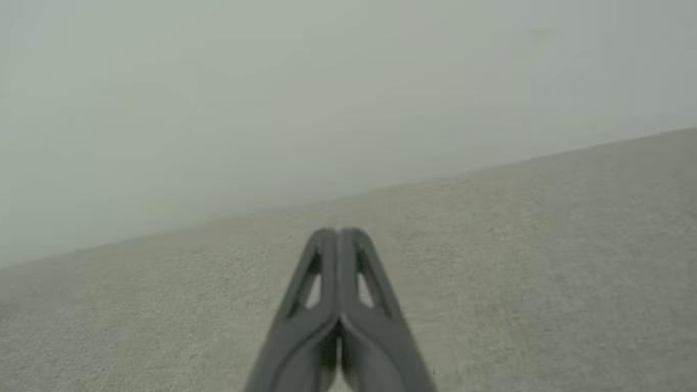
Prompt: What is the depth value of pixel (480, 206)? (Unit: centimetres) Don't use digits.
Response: Thirty-nine centimetres

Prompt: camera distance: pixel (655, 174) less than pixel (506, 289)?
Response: No

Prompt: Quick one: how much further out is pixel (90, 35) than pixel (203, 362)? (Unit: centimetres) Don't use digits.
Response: Twenty-eight centimetres

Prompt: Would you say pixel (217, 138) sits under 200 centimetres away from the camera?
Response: Yes

